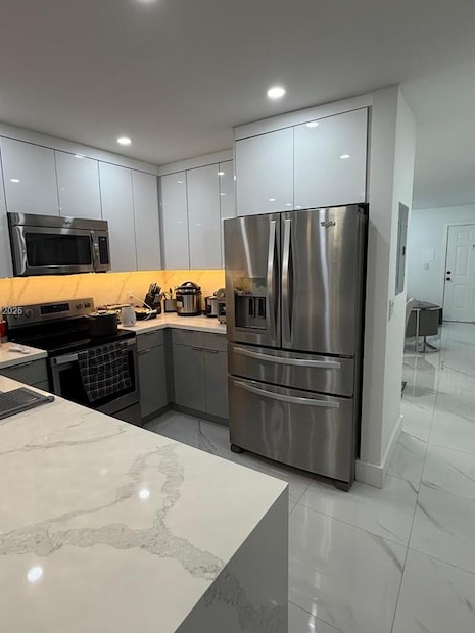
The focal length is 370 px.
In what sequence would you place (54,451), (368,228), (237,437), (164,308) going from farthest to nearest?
(164,308)
(237,437)
(368,228)
(54,451)

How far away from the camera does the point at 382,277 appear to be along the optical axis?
7.73ft

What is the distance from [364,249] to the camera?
2.37 metres

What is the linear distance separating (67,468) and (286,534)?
0.62 m

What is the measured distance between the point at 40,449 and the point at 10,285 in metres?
2.19

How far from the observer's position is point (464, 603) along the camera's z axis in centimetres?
172

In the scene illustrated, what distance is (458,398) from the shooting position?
13.1 feet

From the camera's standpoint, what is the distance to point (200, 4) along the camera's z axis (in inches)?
55.2

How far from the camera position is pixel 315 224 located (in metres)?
2.30

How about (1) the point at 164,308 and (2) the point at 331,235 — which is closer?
(2) the point at 331,235

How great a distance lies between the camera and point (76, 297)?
333 cm

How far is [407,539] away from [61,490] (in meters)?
1.96

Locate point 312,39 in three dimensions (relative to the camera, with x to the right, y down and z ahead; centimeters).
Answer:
(33, -126, 168)

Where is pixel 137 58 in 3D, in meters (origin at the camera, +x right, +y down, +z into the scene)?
(-0.49, -1.25, 1.74)

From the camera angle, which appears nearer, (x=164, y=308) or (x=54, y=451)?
(x=54, y=451)

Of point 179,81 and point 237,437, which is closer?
point 179,81

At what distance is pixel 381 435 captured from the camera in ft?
8.23

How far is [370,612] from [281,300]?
1.64 metres

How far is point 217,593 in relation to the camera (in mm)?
688

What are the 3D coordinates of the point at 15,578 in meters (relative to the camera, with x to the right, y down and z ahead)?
(-0.41, 0.48, 0.66)

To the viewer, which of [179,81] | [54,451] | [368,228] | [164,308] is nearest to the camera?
[54,451]

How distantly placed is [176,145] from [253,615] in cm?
316

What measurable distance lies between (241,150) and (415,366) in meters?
3.84
